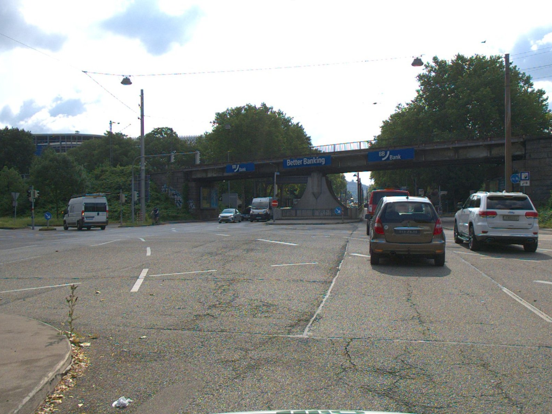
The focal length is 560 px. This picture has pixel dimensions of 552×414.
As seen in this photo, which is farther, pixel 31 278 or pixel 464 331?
pixel 464 331

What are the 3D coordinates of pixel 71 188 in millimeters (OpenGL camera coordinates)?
(-25507, 2211, -70060)

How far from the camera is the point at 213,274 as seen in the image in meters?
12.6

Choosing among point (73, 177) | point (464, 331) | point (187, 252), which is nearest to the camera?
point (464, 331)

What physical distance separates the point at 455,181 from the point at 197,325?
239ft

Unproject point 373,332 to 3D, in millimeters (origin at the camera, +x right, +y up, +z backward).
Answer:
(1263, -1542, -7173)

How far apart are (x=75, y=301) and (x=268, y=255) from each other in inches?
291

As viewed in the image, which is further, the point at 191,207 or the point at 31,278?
the point at 191,207

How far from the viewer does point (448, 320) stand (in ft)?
25.5

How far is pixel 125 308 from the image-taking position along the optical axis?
29.0 ft

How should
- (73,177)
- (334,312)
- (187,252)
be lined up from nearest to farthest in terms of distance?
(334,312) < (187,252) < (73,177)

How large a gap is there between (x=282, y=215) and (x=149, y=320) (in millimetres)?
49977

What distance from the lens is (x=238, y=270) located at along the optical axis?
1314 centimetres

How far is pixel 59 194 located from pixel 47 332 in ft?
224

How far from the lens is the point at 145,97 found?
5746 cm

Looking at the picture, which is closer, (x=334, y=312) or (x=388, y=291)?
(x=334, y=312)

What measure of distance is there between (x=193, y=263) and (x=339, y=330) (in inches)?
314

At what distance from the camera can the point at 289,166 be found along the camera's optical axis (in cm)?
6112

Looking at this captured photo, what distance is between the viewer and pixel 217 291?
10.3 metres

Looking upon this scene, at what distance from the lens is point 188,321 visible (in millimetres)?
7903

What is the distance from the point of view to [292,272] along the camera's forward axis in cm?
1263

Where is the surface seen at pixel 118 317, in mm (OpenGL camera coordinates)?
(-2269, -1516, -8100)

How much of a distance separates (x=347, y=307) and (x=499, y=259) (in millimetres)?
8411
